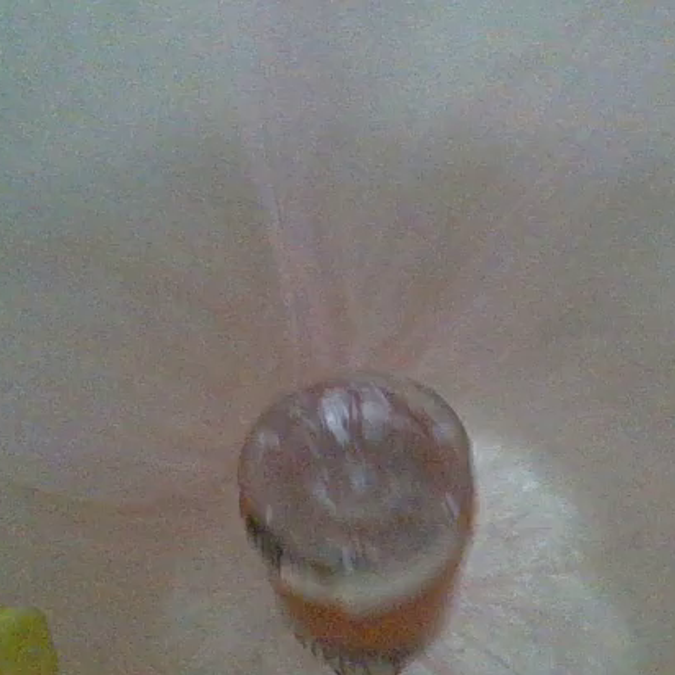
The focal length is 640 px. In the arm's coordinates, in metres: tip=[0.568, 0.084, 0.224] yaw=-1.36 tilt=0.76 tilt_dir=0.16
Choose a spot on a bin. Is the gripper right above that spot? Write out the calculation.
Bin: at (77, 246)
Spot straight below the gripper: (345, 610)
Error right in the picture ≈ -0.140 m
Error up in the picture ≈ 0.182 m
Picture right, in the arm's axes = (cos(yaw), sin(yaw)) = (cos(-1.36), sin(-1.36)) = (0.209, -0.978)
Picture up, in the arm's axes = (-sin(yaw), cos(yaw)) = (0.978, 0.209)
Move = error right · picture right + error up · picture up = -0.140 · (0.209, -0.978) + 0.182 · (0.978, 0.209) = (0.149, 0.175) m
Goal = tip + move = (0.568, 0.084) + (0.149, 0.175) = (0.717, 0.259) m
Length of the move = √(0.149² + 0.175²) = 0.230 m
Lined up (within 0.02 m)? 0.230 ≥ 0.02, so no
